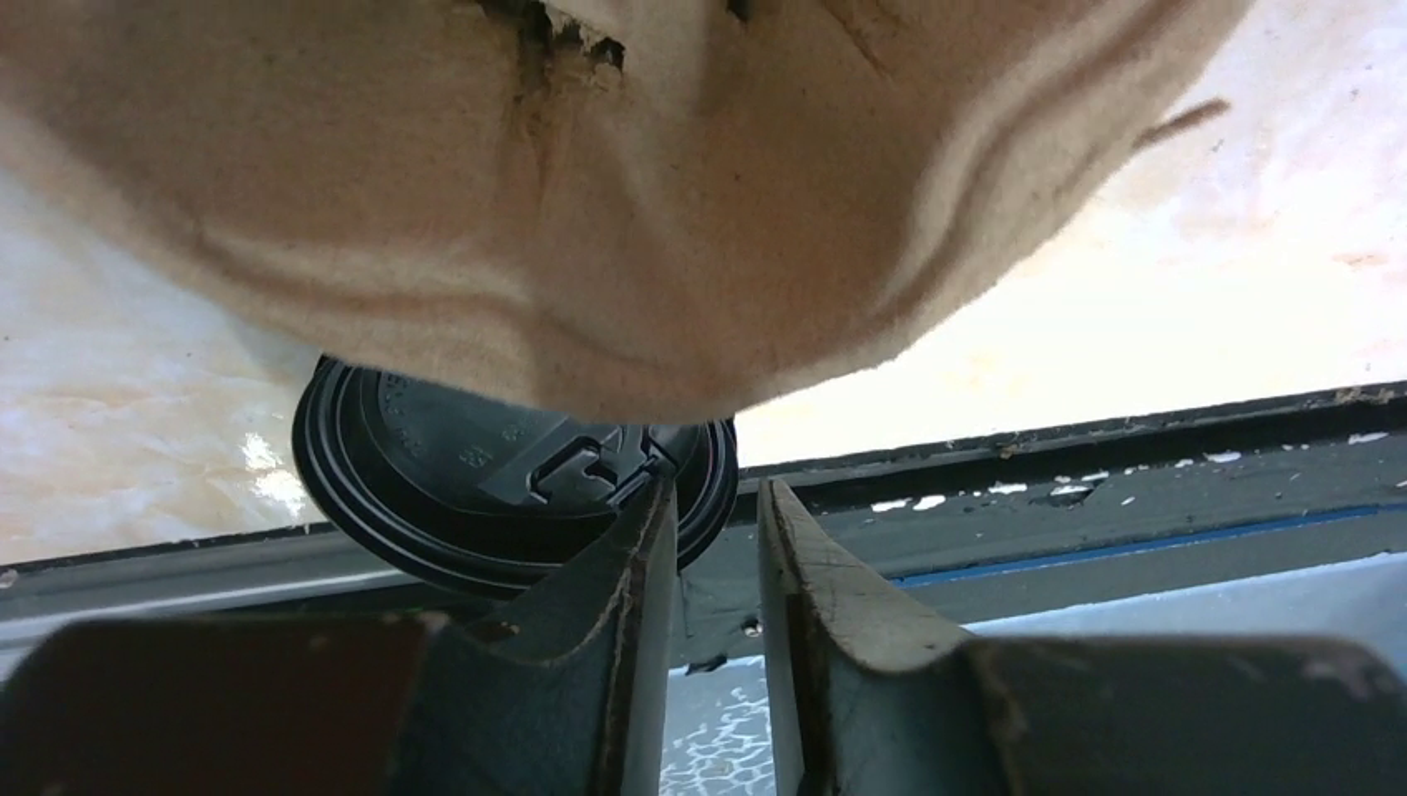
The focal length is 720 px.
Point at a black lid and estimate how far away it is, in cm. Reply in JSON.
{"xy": [472, 485], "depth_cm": 17.3}
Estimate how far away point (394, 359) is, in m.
0.080
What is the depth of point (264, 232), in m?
0.069
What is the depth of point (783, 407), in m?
0.222
